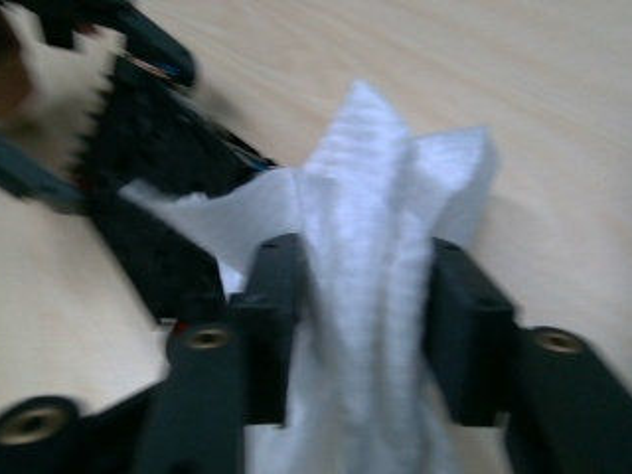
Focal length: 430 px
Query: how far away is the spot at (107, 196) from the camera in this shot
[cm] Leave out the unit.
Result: 16.8
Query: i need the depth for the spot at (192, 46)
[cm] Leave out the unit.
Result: 29.4
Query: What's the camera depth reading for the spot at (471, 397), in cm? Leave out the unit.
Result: 6.8
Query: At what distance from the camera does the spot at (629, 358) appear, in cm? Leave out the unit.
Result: 12.9
